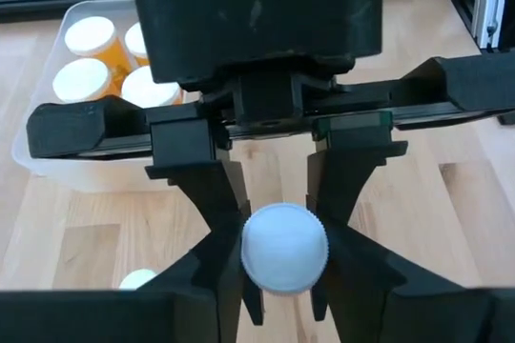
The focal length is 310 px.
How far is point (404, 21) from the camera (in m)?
0.34
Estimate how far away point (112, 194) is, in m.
0.27
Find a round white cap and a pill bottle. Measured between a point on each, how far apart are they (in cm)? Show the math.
Round white cap: at (285, 247), depth: about 8.1 cm
Pill bottle: at (82, 84), depth: about 23.5 cm
Difference across the image: about 16.5 cm
Depth difference = 23.5 - 8.1 = 15.4 cm
Total distance = sqrt(difference across the image^2 + depth difference^2) = sqrt(16.5^2 + 15.4^2) = 22.6 cm
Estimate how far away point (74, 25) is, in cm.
26.5
